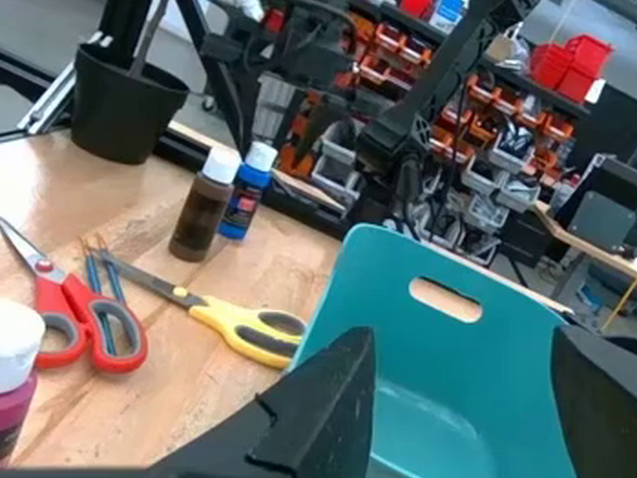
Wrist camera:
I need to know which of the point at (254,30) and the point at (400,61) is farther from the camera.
point at (400,61)
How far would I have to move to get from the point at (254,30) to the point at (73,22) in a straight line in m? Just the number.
4.359
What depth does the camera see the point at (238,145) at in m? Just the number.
0.745
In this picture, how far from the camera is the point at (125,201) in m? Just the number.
0.609
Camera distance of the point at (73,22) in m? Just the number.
4.398
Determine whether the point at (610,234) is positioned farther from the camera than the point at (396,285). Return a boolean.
True
